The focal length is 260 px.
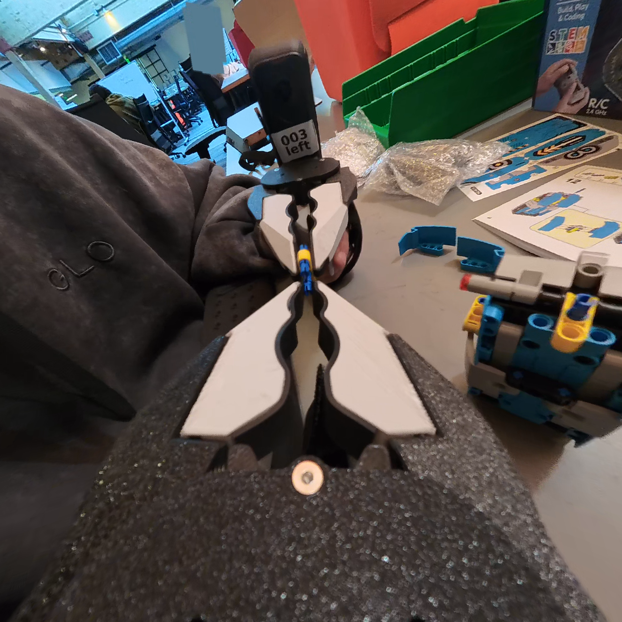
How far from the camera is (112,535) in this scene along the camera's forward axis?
0.156 ft

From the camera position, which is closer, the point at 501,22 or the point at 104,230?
the point at 104,230

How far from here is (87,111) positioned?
990 millimetres

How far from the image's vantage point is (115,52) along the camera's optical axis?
4.62 m

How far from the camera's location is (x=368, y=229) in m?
0.36

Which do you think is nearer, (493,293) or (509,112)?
(493,293)

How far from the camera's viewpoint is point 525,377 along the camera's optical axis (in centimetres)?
12.1

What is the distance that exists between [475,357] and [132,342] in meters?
0.33

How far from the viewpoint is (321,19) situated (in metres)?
0.59

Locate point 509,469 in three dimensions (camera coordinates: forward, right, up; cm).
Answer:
(5.6, 4.3, -3.4)

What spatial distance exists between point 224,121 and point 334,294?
3.47 m

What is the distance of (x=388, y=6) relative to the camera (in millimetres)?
456

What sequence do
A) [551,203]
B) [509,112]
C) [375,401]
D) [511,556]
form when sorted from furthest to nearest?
[509,112] > [551,203] > [375,401] > [511,556]

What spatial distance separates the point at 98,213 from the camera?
260 mm

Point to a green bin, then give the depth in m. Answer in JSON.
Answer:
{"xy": [437, 91], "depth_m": 0.370}

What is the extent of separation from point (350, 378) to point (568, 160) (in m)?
0.41

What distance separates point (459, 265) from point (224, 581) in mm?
290

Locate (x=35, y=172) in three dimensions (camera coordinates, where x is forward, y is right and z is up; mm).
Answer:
(229, -241, 121)
